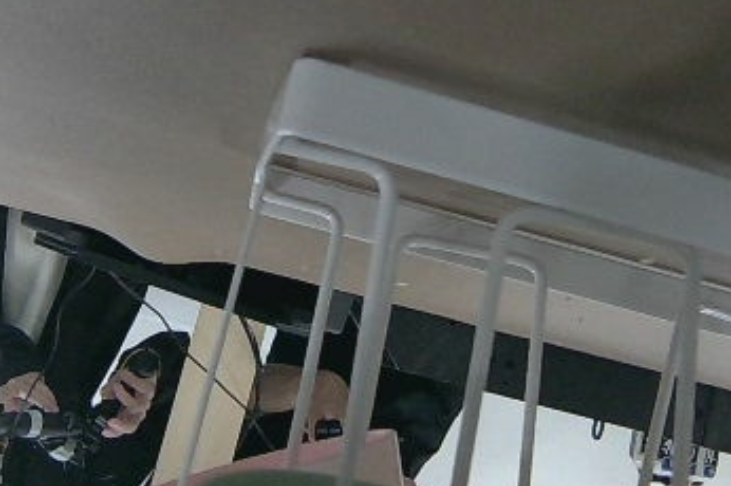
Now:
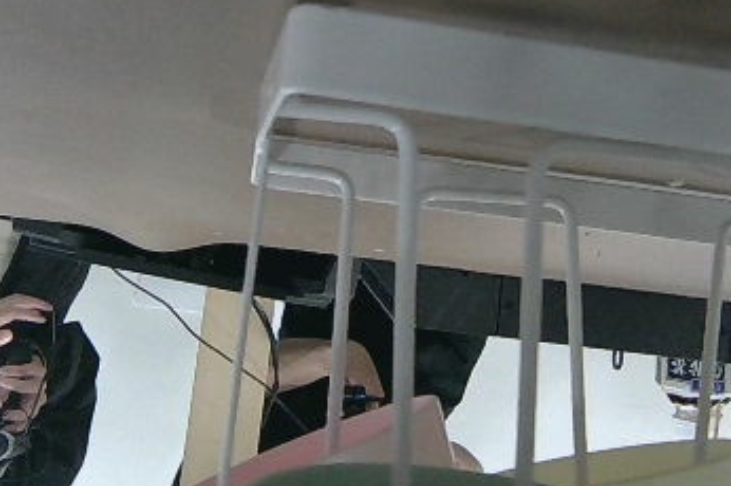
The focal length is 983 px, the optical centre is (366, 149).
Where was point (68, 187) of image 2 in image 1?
[79, 188]
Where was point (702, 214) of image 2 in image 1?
[670, 293]
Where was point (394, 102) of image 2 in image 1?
[379, 155]
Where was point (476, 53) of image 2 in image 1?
[456, 122]
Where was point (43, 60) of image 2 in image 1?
[72, 73]
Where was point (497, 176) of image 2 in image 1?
[480, 232]
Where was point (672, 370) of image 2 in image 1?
[646, 445]
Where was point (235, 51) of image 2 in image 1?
[246, 89]
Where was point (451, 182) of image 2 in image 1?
[435, 232]
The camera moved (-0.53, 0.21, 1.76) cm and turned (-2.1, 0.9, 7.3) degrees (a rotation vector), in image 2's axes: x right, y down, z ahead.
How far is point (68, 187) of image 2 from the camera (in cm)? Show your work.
Same point in image 1: (79, 188)
Lens distortion: small
Without the rotation = (79, 188) rotated by (2.1, -0.9, -7.3) degrees = (68, 189)
Disparity in y = 189 - 187 = 2 px, too small to triangulate
Depth by eye ≈ 47.5 cm
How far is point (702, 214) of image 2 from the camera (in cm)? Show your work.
Same point in image 1: (670, 293)
Lens distortion: small
Without the rotation = (670, 293) rotated by (2.1, -0.9, -7.3) degrees = (665, 217)
Disparity in x = 665 - 702 = -37 px
Pixels from centre = 665 - 366 = 299 px
Depth = (focal length · move right - pixels from centre · move ahead) / disparity = (983 · (-0.53) - 299 · 1.76) / (-37) = (-520.99 - 526.24) / (-37) = -1047.23 / (-37) = 28.3 cm
